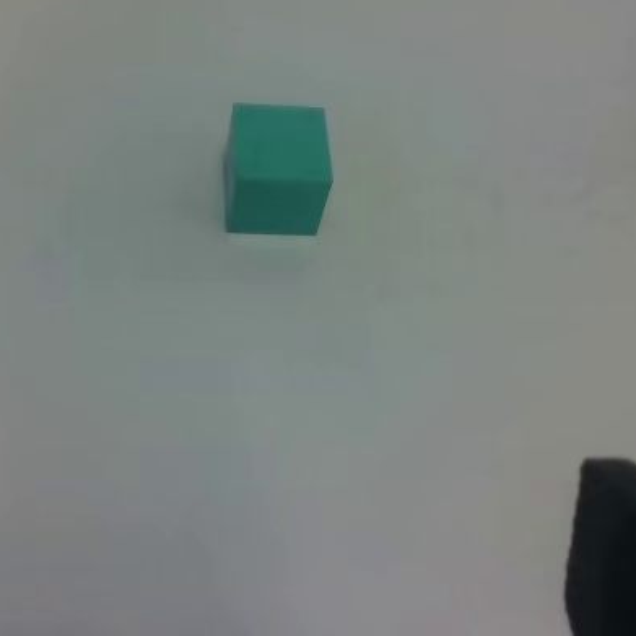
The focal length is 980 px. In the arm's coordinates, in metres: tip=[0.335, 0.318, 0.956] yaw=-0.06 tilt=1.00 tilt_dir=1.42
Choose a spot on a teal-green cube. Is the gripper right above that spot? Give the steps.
Teal-green cube: at (278, 173)
Going straight down, the gripper lands: below the image
Offset right in the image: about 0.036 m
Offset up in the image: about 0.202 m
Image right, in the arm's axes = (cos(yaw), sin(yaw)) = (cos(-0.06), sin(-0.06)) = (0.998, -0.060)
Image up, in the arm's axes = (-sin(yaw), cos(yaw)) = (0.060, 0.998)
Move = offset right * image right + offset up * image up = 0.036 * (0.998, -0.060) + 0.202 * (0.060, 0.998) = (0.048, 0.199) m
New position = tip + move = (0.335, 0.318) + (0.048, 0.199) = (0.383, 0.517) m
Length of the move = sqrt(0.048^2 + 0.199^2) = 0.205 m
Lined up (within 0.02 m)? 0.205 >= 0.02, so no
